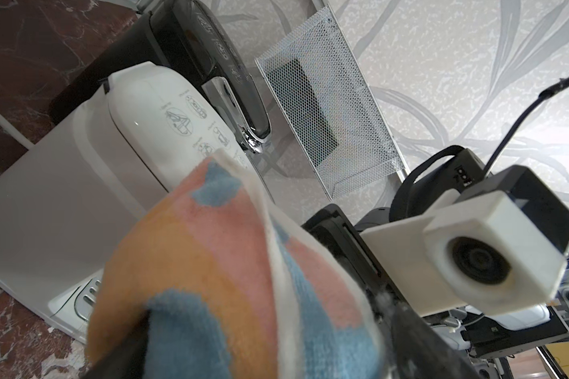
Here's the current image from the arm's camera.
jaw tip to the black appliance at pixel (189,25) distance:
0.303 m
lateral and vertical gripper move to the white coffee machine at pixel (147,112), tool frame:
left 0.090 m / up 0.037 m
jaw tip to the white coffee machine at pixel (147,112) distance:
0.153 m
